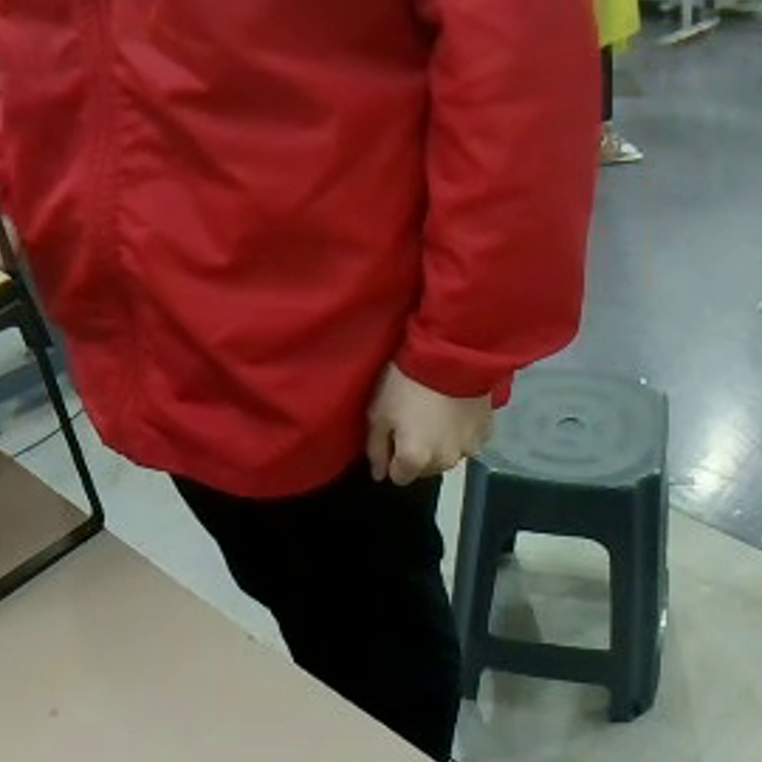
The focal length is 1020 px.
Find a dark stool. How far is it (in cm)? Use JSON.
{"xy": [577, 455], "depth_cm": 127.1}
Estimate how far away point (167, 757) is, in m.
0.446
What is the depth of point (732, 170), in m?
2.846
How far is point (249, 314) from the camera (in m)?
0.589
